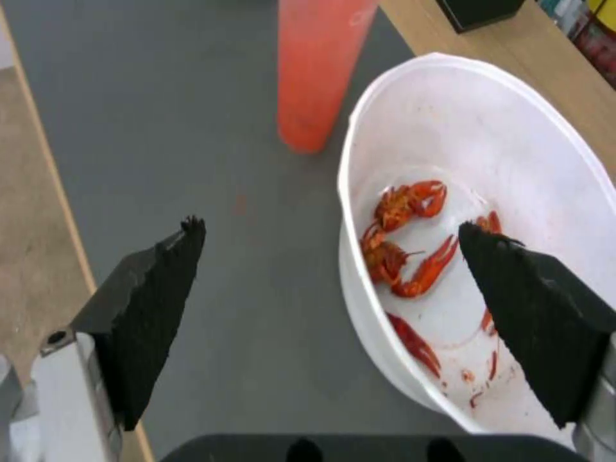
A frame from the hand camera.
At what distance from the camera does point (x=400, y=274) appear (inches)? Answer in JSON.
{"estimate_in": 10.8}
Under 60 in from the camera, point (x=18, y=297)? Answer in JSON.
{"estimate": true}
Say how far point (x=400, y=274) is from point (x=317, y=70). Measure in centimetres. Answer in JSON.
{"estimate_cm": 14.7}
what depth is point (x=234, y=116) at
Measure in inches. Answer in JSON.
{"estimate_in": 12.7}
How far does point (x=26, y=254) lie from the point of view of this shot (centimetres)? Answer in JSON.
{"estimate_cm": 93.5}
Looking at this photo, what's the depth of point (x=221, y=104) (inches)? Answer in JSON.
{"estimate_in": 12.8}
